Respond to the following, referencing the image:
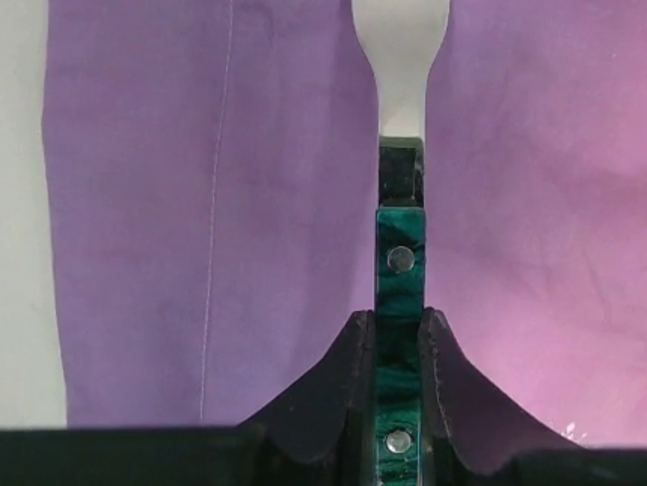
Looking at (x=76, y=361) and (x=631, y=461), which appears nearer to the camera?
(x=631, y=461)

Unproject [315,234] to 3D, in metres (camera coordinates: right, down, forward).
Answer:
(-0.002, -0.002, 0.179)

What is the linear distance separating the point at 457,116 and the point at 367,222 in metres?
0.040

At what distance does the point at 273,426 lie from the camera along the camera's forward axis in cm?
8.0

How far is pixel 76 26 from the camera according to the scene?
6.27 inches

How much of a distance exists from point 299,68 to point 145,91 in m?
0.042

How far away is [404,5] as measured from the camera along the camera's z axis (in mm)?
134

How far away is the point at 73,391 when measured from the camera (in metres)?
0.209

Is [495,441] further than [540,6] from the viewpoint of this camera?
No

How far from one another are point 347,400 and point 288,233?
0.094 meters

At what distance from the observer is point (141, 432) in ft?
0.117

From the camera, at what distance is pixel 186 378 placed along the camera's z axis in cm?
20.4

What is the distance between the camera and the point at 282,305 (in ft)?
0.623

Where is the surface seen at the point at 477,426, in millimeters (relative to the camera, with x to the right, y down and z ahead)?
(21, 25, 77)

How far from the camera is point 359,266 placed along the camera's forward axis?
0.597 feet

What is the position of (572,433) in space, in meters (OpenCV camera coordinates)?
(0.093, 0.071, 0.209)

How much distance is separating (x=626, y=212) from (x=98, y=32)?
154 mm

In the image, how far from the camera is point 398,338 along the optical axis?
0.419 ft

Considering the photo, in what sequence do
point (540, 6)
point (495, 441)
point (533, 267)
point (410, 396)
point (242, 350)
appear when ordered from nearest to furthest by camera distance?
point (495, 441) → point (410, 396) → point (540, 6) → point (533, 267) → point (242, 350)

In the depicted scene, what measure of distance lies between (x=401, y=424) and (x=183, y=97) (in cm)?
10.3

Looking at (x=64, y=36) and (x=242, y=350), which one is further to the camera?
(x=242, y=350)

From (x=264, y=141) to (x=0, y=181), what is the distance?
0.077 metres

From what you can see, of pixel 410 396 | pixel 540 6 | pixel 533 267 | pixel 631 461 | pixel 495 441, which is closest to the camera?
pixel 631 461
